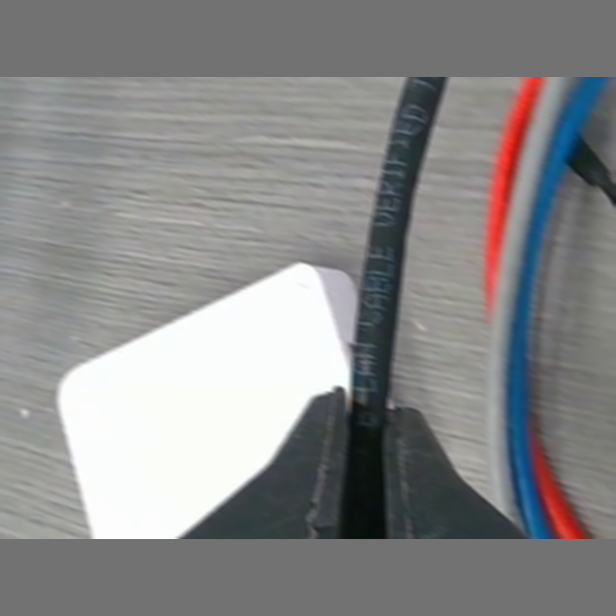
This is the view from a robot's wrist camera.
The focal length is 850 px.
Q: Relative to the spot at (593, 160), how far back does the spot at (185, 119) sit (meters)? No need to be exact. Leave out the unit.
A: 0.07
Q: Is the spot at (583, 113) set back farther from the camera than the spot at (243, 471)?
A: no
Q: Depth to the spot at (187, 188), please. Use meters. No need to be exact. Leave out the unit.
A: 0.29
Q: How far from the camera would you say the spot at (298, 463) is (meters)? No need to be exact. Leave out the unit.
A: 0.11
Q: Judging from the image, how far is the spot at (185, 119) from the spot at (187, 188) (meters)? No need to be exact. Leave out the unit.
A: 0.02
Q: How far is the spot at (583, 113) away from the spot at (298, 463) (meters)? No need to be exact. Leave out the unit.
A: 0.14
